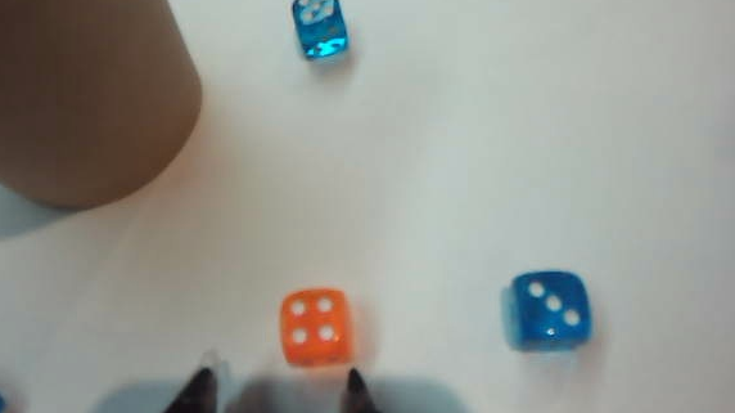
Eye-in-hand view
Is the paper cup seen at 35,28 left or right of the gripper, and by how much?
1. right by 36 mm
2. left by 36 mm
2.

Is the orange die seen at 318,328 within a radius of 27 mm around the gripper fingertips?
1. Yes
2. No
1.

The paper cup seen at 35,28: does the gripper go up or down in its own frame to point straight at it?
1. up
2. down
1.

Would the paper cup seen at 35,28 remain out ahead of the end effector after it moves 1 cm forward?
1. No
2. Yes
2.

